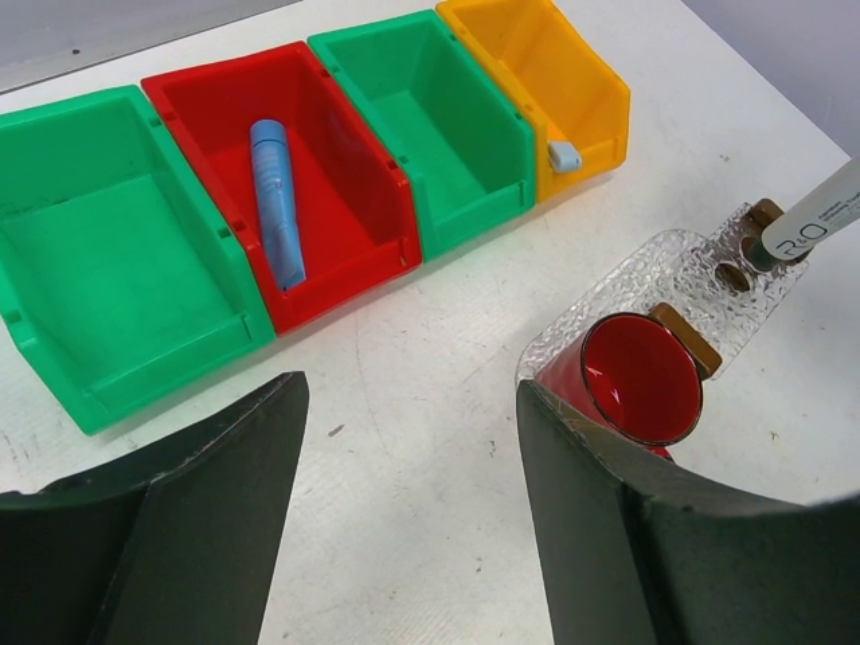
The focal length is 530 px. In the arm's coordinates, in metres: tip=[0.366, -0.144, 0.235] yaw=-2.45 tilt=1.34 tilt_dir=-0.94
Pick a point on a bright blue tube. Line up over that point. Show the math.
Bright blue tube: pixel (270, 151)
Spot straight below the gripper: (335, 497)
Error right in the image ≈ -0.073 m
Error up in the image ≈ 0.240 m
Image right, in the arm's axes = (cos(yaw), sin(yaw)) = (cos(-2.45), sin(-2.45)) = (-0.770, -0.638)
Image up, in the arm's axes = (-sin(yaw), cos(yaw)) = (0.638, -0.770)
Move = error right × image right + error up × image up = -0.073 × (-0.770, -0.638) + 0.240 × (0.638, -0.770) = (0.209, -0.138) m
Target = tip + move = (0.366, -0.144) + (0.209, -0.138) = (0.575, -0.282) m
Distance to move = √(0.209² + (-0.138)²) = 0.250 m
Lined up already (within 0.02 m)? 0.250 ≥ 0.02, so no
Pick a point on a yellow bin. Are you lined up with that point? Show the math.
Yellow bin: pixel (571, 97)
Spot straight below the gripper: (335, 497)
Error right in the image ≈ 0.187 m
Error up in the image ≈ 0.367 m
Image right, in the arm's axes = (cos(yaw), sin(yaw)) = (cos(-2.45), sin(-2.45)) = (-0.770, -0.638)
Image up, in the arm's axes = (-sin(yaw), cos(yaw)) = (0.638, -0.770)
Move = error right × image right + error up × image up = 0.187 × (-0.770, -0.638) + 0.367 × (0.638, -0.770) = (0.090, -0.402) m
Target = tip + move = (0.366, -0.144) + (0.090, -0.402) = (0.456, -0.546) m
Distance to move = √(0.090² + (-0.402)²) = 0.412 m
Lined up (within 0.02 m)? 0.412 ≥ 0.02, so no
